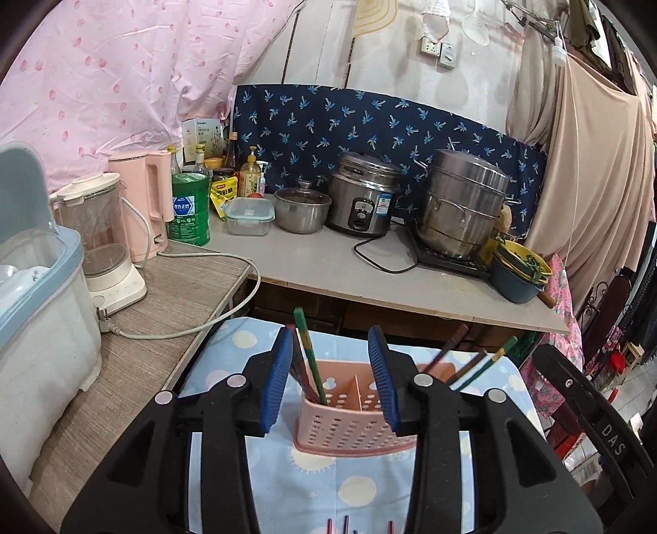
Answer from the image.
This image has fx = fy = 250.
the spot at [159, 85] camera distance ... 44.8 cm
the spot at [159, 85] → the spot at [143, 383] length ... 73.2 cm
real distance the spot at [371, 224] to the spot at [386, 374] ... 75.4 cm
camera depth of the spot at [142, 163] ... 37.8 cm
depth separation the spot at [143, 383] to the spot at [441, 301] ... 35.8 cm
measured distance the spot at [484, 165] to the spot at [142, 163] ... 85.9 cm
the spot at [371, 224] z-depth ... 80.9 cm
